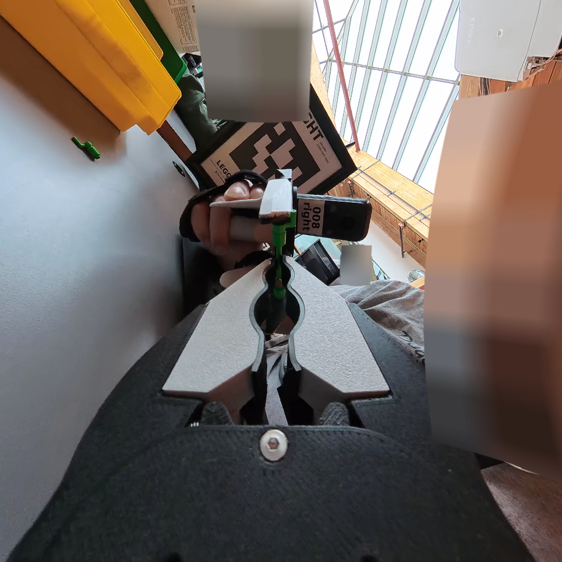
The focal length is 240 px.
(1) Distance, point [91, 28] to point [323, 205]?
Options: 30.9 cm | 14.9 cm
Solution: 30.9 cm
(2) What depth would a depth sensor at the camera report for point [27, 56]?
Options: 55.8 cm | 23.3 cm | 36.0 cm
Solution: 23.3 cm
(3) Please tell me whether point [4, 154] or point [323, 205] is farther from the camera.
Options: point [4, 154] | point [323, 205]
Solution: point [323, 205]
